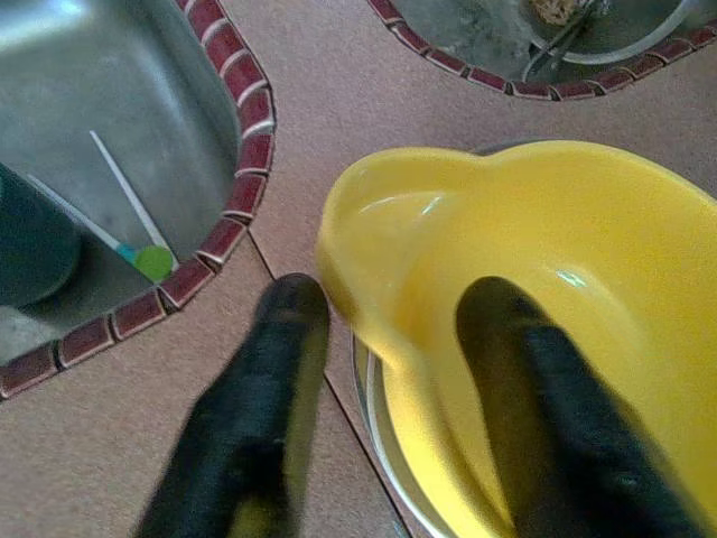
The depth of the bowl at x=582, y=258 is one hundred thirty-eight millimetres.
The depth of the spot at x=211, y=248 is one hundred seventy-four millimetres.
The depth of the spot at x=352, y=444 is one hundred fifty-five millimetres.
The depth of the spot at x=38, y=474 is one hundred forty-six millimetres.
The depth of the spot at x=206, y=241 is one hundred seventy-eight millimetres.
The depth of the spot at x=697, y=198 is one hundred eighteen millimetres.
